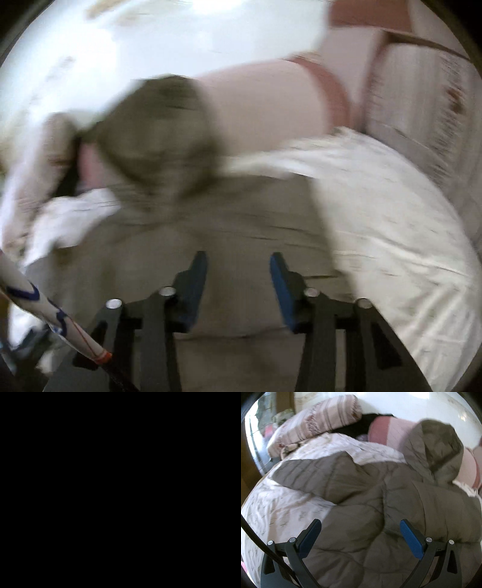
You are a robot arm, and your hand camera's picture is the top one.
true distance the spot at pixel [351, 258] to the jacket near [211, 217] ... 22.2 cm.
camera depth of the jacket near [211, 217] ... 29.5 cm.
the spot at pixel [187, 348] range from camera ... 16.9 cm.
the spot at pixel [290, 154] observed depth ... 41.4 cm.
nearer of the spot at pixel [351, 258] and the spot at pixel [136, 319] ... The spot at pixel [136, 319].
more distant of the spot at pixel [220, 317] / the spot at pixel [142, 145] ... The spot at pixel [142, 145].
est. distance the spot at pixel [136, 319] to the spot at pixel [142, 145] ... 36.8 cm.
